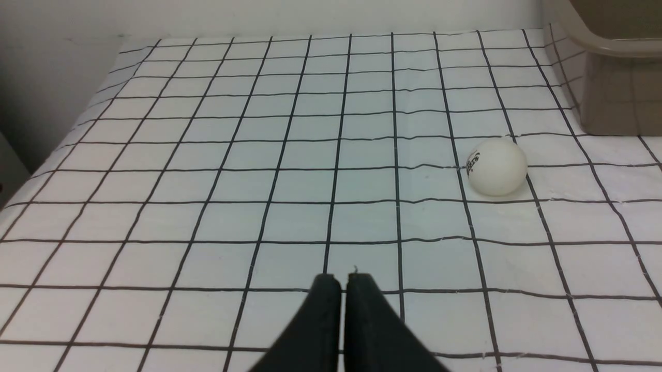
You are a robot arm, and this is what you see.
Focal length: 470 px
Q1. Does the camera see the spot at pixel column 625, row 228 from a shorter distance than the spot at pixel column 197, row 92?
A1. Yes

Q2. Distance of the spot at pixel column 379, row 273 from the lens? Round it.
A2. I'd say 29 centimetres.

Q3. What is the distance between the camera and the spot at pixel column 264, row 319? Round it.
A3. Around 27 centimetres.

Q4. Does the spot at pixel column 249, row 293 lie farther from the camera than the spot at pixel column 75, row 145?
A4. No

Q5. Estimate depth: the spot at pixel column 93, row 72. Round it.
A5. Looks like 59 centimetres.

